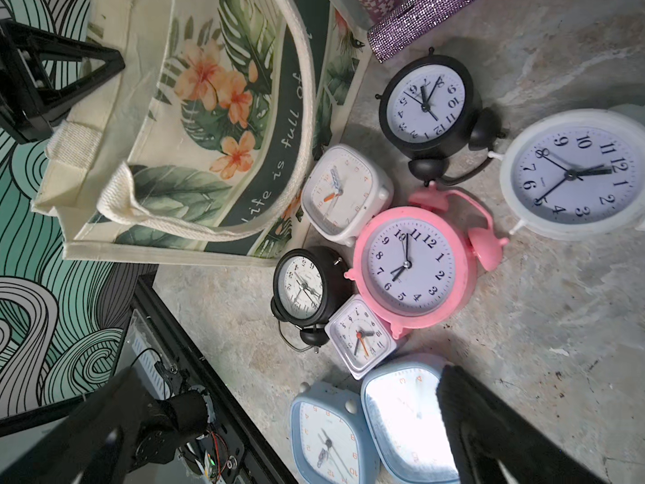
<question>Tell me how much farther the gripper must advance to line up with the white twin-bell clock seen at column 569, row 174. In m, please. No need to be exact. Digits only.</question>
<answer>0.15</answer>
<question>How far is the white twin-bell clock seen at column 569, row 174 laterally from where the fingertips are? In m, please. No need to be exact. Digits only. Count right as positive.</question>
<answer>0.21</answer>
